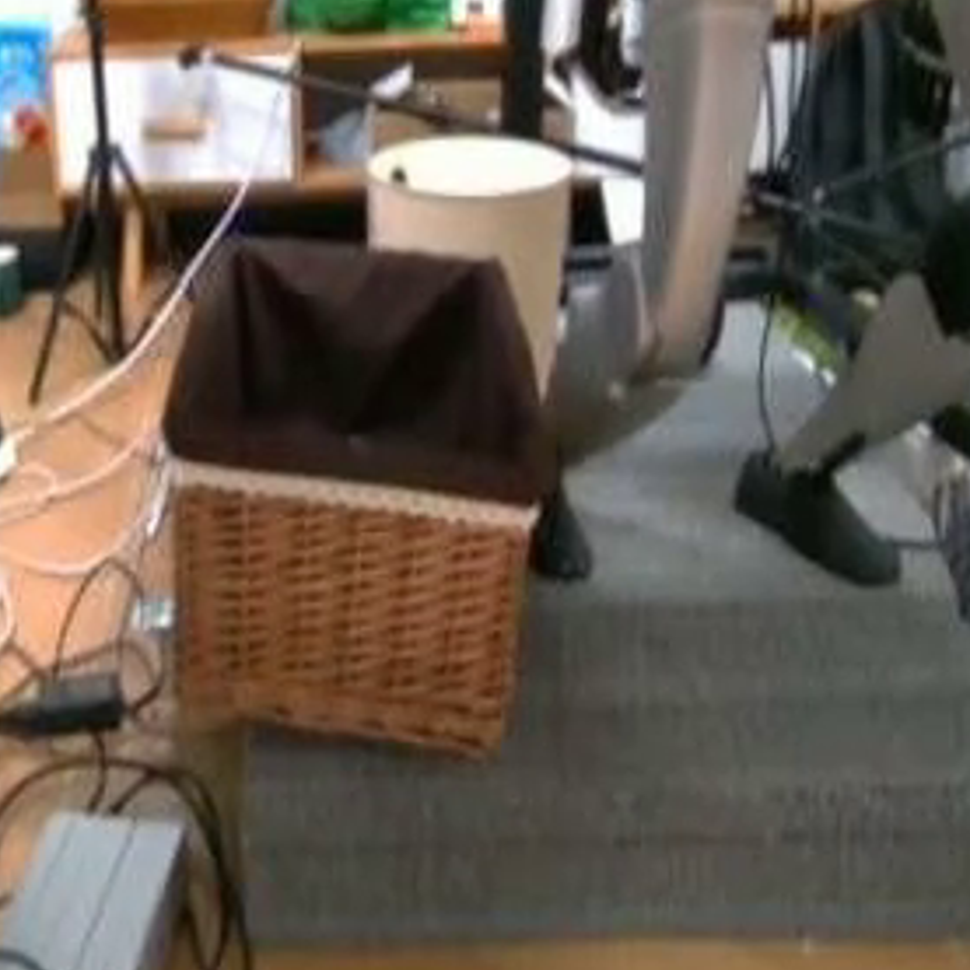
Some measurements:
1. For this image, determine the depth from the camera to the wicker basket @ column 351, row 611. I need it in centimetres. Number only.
94.9
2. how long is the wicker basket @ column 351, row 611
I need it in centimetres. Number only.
28.4
